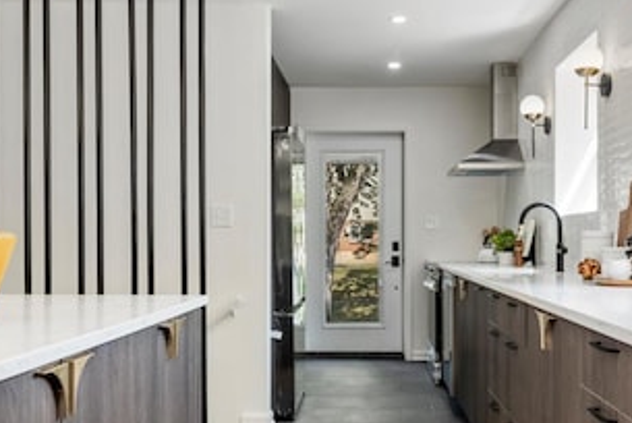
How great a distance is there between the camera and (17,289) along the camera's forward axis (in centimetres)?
446

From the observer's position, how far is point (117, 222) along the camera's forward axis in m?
4.45

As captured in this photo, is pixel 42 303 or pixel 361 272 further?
pixel 361 272

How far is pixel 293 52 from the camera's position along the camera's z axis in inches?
227

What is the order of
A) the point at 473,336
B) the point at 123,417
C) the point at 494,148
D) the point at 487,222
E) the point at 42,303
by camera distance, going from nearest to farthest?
the point at 123,417 < the point at 42,303 < the point at 473,336 < the point at 494,148 < the point at 487,222

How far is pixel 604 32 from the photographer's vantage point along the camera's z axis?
3815mm

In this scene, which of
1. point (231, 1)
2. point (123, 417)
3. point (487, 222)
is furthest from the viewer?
point (487, 222)

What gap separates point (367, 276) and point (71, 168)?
10.8 feet

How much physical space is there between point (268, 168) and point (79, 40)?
4.61 feet

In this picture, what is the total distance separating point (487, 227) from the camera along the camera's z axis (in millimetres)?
6795

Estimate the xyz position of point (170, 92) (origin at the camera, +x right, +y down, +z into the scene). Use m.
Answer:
(-0.82, -0.68, 4.52)

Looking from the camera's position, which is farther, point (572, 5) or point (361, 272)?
point (361, 272)

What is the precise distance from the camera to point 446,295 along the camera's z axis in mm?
5306

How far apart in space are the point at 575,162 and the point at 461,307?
3.93 feet

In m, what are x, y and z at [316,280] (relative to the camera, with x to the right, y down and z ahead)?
(0.01, 0.63, 7.07)

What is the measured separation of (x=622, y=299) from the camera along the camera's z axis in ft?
7.44

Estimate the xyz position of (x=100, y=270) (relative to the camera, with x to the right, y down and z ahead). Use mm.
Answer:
(-986, 274, 3629)

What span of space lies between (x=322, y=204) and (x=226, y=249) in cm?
254

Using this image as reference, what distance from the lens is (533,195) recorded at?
5.46 metres

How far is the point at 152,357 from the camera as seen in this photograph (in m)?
2.06

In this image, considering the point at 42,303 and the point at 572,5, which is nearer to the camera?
the point at 42,303

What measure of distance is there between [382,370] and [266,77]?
283 centimetres

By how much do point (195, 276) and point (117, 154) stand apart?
0.83 metres
